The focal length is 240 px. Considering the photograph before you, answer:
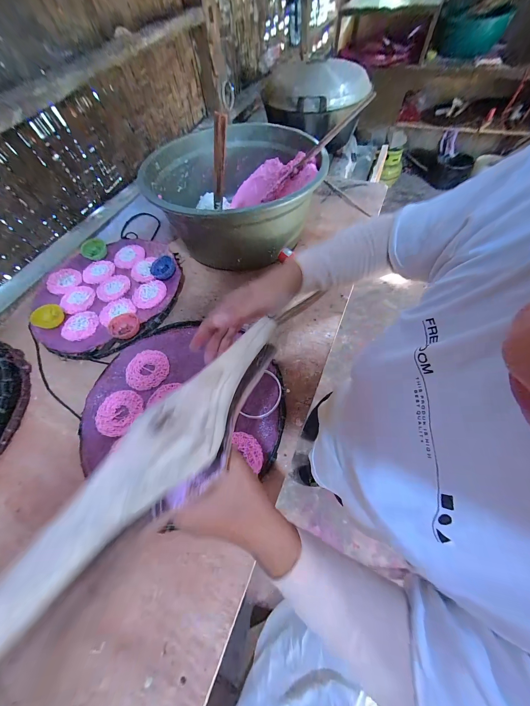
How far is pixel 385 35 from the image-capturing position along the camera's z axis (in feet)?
4.935

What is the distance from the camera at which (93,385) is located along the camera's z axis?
0.453 metres

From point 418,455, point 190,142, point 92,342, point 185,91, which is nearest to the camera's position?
point 418,455

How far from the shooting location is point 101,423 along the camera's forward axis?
411mm

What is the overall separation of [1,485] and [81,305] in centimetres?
37.4

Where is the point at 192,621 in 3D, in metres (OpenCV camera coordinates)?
(-0.091, 0.336, 0.296)

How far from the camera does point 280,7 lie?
1.226 metres

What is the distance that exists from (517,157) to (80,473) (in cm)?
62.8

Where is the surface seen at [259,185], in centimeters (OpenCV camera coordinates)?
(-1.3, -41.7, 59.0)

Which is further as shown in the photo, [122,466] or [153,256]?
[153,256]

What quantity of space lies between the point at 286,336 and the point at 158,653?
1.579ft

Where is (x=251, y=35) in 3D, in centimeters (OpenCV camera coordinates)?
(-6.5, -150.0, 112.0)

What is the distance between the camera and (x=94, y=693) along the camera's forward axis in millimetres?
272

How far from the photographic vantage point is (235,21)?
1017mm

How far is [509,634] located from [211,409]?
0.780 feet

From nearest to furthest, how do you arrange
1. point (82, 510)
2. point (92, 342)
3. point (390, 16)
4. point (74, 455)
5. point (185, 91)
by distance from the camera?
point (82, 510) < point (74, 455) < point (92, 342) < point (185, 91) < point (390, 16)

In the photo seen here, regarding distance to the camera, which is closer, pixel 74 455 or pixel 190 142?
pixel 74 455

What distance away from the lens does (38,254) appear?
71.7 centimetres

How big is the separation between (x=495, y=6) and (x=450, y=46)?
0.343 meters

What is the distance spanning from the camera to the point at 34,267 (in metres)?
0.709

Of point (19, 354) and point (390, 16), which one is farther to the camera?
point (390, 16)

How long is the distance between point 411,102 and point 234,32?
1.430 metres

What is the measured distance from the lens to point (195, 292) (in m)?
0.572
